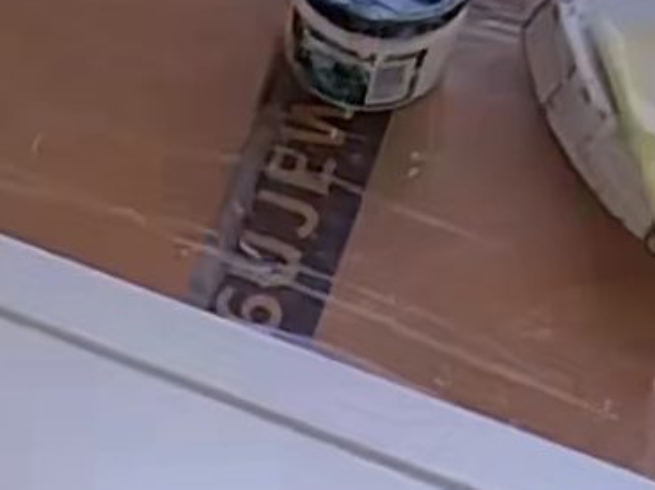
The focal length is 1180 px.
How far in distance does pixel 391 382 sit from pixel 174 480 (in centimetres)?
10.3

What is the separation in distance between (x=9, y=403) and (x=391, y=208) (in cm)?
19.7

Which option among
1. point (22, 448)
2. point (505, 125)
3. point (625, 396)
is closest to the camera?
point (22, 448)

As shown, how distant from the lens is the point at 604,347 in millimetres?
535

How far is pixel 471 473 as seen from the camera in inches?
19.20

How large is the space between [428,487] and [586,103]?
0.651ft

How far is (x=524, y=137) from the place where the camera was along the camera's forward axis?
58.6 centimetres

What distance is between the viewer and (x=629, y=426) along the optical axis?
1.719 feet

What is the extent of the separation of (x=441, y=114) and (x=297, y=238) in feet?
0.333

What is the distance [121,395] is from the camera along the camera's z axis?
0.482 metres

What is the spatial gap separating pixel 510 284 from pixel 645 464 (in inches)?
3.81

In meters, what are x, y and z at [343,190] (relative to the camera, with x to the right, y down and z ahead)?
(0.007, -0.025, 0.554)

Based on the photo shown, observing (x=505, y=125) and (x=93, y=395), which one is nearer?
(x=93, y=395)

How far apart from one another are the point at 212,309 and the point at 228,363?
0.107ft

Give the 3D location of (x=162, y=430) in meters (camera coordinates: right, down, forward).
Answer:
(-0.068, 0.076, 0.481)

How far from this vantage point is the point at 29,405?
0.468m

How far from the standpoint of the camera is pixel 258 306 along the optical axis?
1.721ft

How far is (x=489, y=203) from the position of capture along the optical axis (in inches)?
22.14

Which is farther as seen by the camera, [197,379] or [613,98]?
[613,98]

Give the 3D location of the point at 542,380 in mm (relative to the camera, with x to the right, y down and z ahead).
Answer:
(95, 60, 528)

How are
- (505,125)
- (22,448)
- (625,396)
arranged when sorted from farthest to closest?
1. (505,125)
2. (625,396)
3. (22,448)

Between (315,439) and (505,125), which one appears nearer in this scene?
(315,439)

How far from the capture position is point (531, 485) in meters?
0.486
